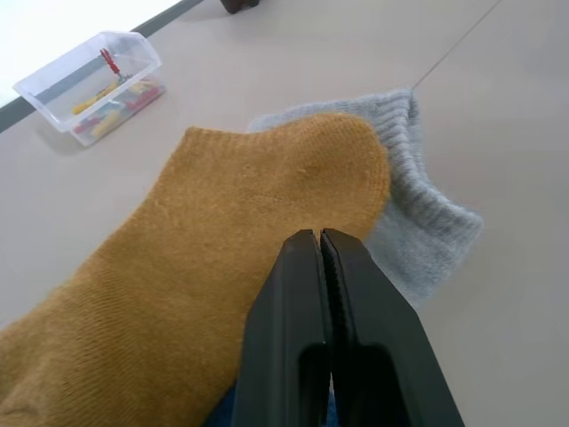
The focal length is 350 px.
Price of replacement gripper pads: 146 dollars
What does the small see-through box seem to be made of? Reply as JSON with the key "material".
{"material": "plastic"}

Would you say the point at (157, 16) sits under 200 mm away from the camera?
No

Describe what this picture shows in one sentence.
A dark gripper reaches over a mustard-coloured fabric item and a light grey one on a pale surface, with a small clear box of colourful bits nearby.

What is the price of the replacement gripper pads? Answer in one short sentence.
The replacement gripper pads cost 146 dollars.

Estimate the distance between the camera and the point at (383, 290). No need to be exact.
Maybe 68 mm.

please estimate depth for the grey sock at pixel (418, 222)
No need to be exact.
Around 103 mm.

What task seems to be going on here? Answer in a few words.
Picking up fabric items

